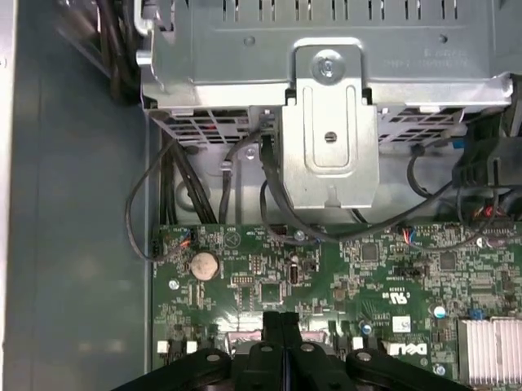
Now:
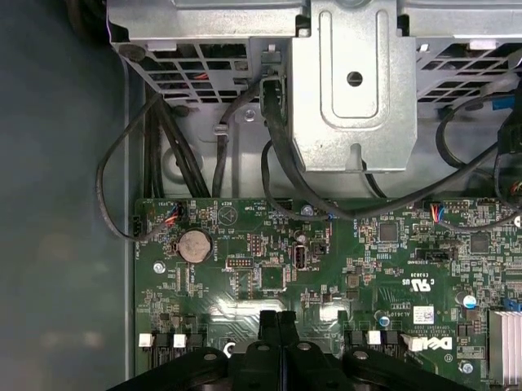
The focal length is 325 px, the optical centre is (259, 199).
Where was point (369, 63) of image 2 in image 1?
[341, 125]
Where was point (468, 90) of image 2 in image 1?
[431, 134]
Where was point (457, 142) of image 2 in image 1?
[428, 174]
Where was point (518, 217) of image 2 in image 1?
[480, 239]
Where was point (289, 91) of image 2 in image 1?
[281, 144]
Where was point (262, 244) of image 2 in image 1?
[261, 264]
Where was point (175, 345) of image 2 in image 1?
[188, 352]
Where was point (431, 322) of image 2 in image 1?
[408, 330]
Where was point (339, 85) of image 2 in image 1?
[319, 142]
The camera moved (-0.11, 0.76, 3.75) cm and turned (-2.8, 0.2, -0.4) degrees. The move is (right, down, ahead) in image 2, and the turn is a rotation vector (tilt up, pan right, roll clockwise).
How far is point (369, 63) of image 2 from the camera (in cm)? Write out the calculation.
In image 1: (341, 125)
Lens distortion: small
Without the rotation = (341, 125) rotated by (2.8, -0.2, 0.4) degrees = (341, 109)
Shift in y = 109 - 63 = 46 px
Pixels from centre = 109 - 199 = -90 px
Depth = (focal length * move down - pixels from centre * move ahead) / shift = (325 * 0.76 - (-90) * 3.75) / 46 = (247 - (-337.5)) / 46 = 584.5 / 46 = 12.7 cm
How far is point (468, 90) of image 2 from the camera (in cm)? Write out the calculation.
In image 1: (431, 134)
Lens distortion: small
Without the rotation = (431, 134) rotated by (2.8, -0.2, 0.4) degrees = (432, 119)
Shift in x = 432 - 468 = -36 px
Pixels from centre = 432 - 259 = 173 px
Depth = (focal length * move right - pixels from centre * move ahead) / shift = (325 * (-0.11) - 173 * 3.75) / (-36) = (-35.75 - 648.75) / (-36) = -684.5 / (-36) = 19.0 cm
